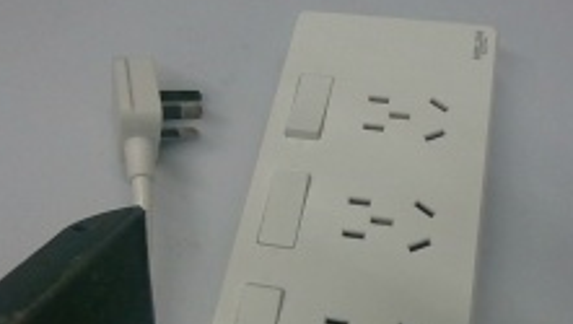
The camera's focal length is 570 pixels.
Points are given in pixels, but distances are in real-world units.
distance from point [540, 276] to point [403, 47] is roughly 10.4 cm
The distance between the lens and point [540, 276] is 19.9 cm.
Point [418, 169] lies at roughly 20.1 cm from the camera.
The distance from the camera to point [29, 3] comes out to 31.8 cm.
